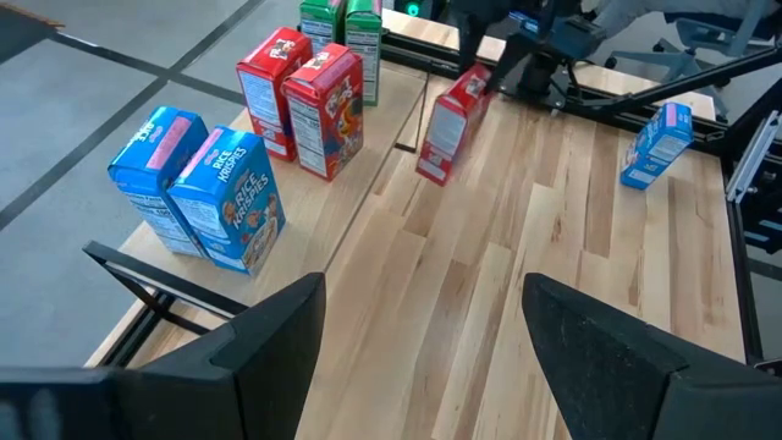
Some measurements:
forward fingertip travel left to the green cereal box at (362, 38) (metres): 0.381
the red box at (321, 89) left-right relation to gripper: left
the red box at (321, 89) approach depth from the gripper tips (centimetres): 27.6
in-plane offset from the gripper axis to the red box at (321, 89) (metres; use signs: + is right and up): [-0.075, 0.047]
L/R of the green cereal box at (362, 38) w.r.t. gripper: left
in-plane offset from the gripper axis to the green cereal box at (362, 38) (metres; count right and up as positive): [-0.046, 0.098]
